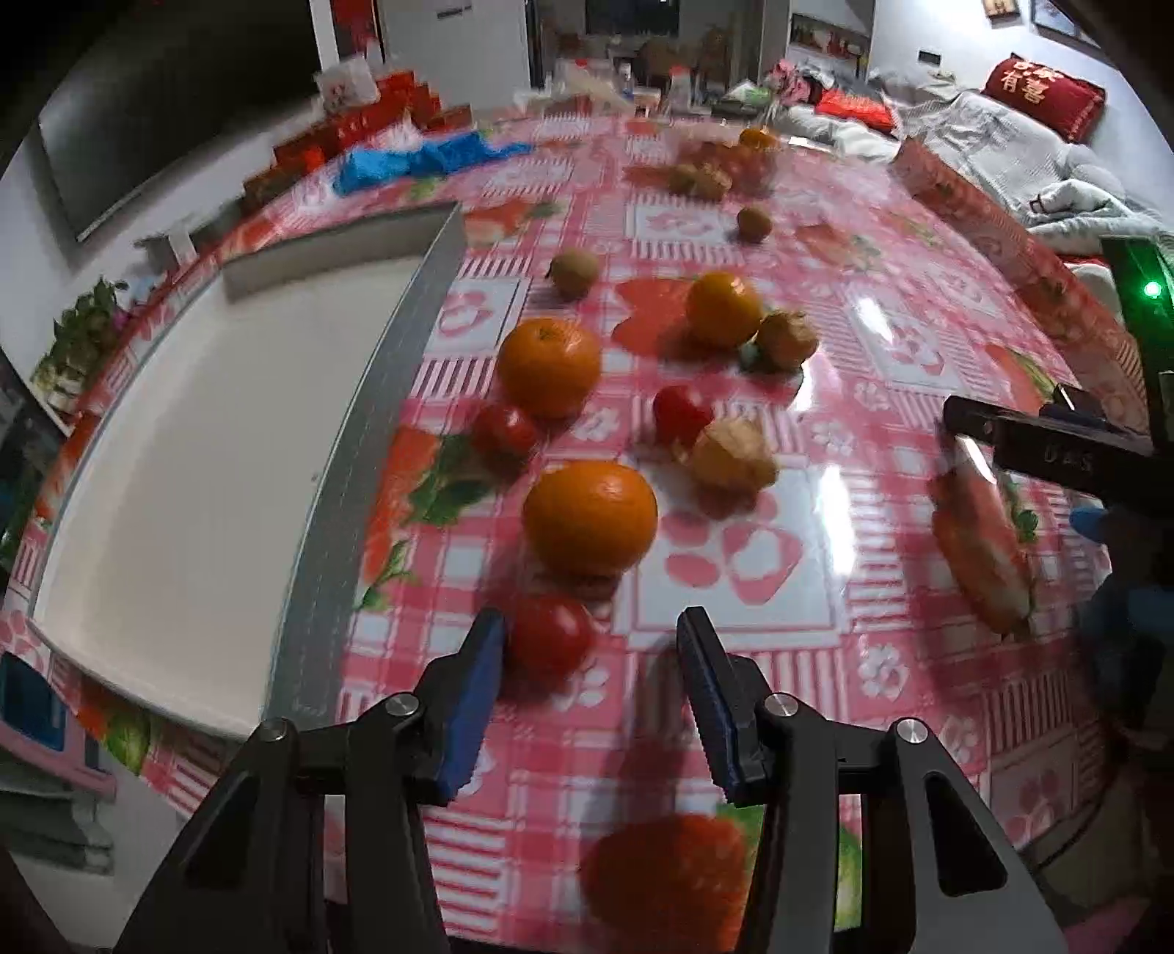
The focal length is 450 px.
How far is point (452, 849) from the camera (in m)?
0.092
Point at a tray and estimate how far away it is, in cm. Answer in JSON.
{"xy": [202, 558], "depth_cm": 13.6}
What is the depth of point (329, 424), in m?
0.171
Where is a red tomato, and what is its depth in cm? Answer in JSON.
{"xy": [682, 415], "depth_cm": 14.9}
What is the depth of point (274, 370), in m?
0.195
